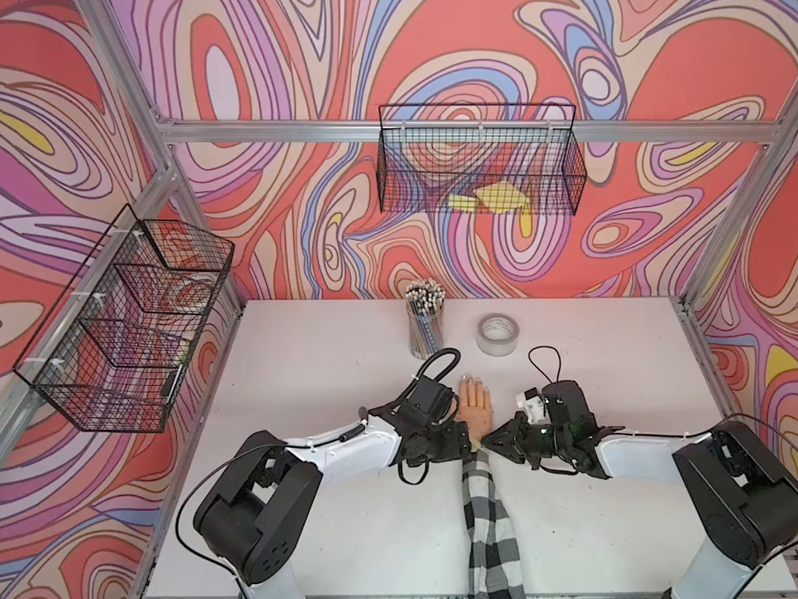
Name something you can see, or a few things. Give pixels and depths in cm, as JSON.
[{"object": "yellow sticky notes", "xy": [502, 198], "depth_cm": 93.3}, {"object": "plaid sleeved forearm", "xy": [495, 568], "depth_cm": 78.4}, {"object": "clear tape roll", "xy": [496, 334], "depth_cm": 115.1}]
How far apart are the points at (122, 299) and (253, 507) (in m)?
0.51
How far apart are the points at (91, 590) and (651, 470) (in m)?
0.87
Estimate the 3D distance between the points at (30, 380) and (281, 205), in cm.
59.9
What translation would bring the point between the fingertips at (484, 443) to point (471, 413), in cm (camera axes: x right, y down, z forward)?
-1.9, -4.7, 7.5
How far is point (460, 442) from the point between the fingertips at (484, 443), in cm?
9.2
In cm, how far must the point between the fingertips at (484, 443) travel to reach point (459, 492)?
10.3
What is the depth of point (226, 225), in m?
1.09
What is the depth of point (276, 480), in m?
0.52
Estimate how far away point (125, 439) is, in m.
0.85
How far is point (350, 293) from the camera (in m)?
1.25
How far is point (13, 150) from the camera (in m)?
0.62
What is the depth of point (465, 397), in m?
1.03
